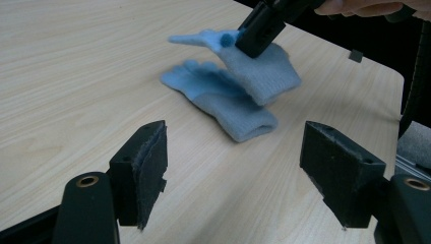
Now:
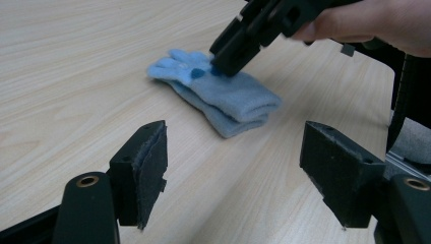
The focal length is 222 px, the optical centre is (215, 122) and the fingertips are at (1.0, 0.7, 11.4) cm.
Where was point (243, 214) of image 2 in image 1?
[255, 217]
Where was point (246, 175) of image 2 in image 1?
[257, 180]
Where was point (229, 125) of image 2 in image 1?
[241, 129]
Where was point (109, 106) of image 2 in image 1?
[126, 113]
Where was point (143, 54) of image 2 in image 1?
[157, 62]
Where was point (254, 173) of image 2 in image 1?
[265, 178]
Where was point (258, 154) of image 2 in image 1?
[269, 159]
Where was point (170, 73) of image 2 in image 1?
[183, 80]
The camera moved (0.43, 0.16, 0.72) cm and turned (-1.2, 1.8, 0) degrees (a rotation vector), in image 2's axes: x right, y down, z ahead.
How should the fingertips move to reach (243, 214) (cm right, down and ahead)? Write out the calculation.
Same point in image 1: (255, 217)
Lens distortion: small
Without the rotation = (255, 217) rotated by (1.2, -1.8, 0) degrees = (248, 211)
Shift in x = 248 - 243 = 5 px, too small to triangulate
Depth ~ 15.3 cm
Right of the camera = (x - centre x) * depth / focal length = (243 - 215) * 15.3 / 222 = 1.9 cm
Down from the camera = (y - centre y) * depth / focal length = (214 - 122) * 15.3 / 222 = 6.3 cm
From the fingertips = (right, down, depth) - fingertips = (1.9, 6.3, 15.3) - (1.0, 0.7, 11.4) = (0.9, 5.6, 3.9) cm
Between the fingers? no
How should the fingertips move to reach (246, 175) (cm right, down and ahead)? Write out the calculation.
Same point in image 1: (257, 180)
Lens distortion: small
Without the rotation = (257, 180) rotated by (1.2, -1.8, 0) degrees = (250, 175)
Shift in x = 250 - 246 = 4 px, too small to triangulate
Depth ~ 17.5 cm
Right of the camera = (x - centre x) * depth / focal length = (246 - 215) * 17.5 / 222 = 2.4 cm
Down from the camera = (y - centre y) * depth / focal length = (175 - 122) * 17.5 / 222 = 4.2 cm
From the fingertips = (right, down, depth) - fingertips = (2.4, 4.2, 17.5) - (1.0, 0.7, 11.4) = (1.4, 3.5, 6.1) cm
Between the fingers? no
